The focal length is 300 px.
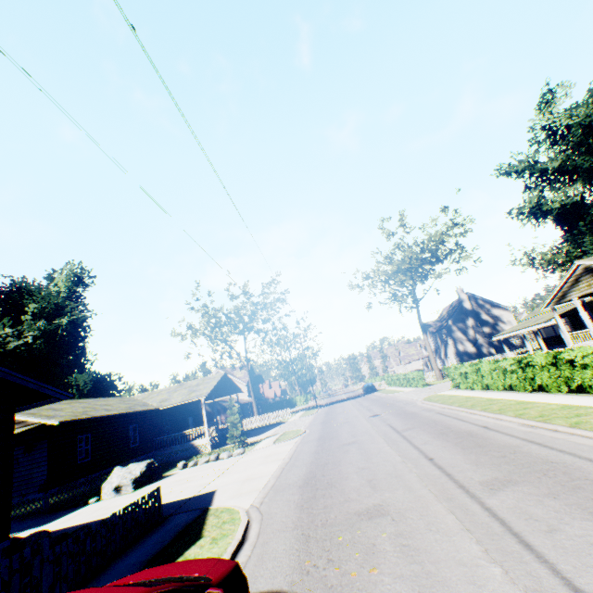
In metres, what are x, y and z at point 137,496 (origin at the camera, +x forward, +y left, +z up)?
(14.41, 7.73, -9.71)

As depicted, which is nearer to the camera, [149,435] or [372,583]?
[372,583]

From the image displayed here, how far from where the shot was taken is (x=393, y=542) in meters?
5.13

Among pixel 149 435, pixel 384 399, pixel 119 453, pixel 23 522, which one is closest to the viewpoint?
pixel 23 522

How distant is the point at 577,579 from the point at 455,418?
11266mm

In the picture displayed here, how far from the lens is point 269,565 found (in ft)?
17.8

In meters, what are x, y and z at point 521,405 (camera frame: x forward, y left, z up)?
(12.40, -9.40, -4.55)

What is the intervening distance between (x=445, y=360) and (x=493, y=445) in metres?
46.5

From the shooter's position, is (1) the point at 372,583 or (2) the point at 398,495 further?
(2) the point at 398,495

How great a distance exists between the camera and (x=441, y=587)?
3.85 m

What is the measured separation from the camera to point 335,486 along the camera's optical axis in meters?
8.56

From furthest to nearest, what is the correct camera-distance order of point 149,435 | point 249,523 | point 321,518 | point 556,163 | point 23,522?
point 556,163, point 149,435, point 23,522, point 249,523, point 321,518

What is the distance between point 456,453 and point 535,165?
212 feet

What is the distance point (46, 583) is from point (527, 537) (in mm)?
8524

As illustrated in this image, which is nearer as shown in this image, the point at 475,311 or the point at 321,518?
the point at 321,518

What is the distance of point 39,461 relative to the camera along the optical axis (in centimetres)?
1647

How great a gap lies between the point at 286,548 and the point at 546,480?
17.5 feet

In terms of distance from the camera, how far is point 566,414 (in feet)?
31.2

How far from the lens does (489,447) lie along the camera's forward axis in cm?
859

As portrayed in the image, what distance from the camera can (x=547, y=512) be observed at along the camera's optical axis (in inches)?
191

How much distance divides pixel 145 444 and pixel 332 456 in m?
19.6

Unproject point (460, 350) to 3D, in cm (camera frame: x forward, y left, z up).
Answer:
(4547, -2508, -831)

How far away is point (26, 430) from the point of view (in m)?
15.8
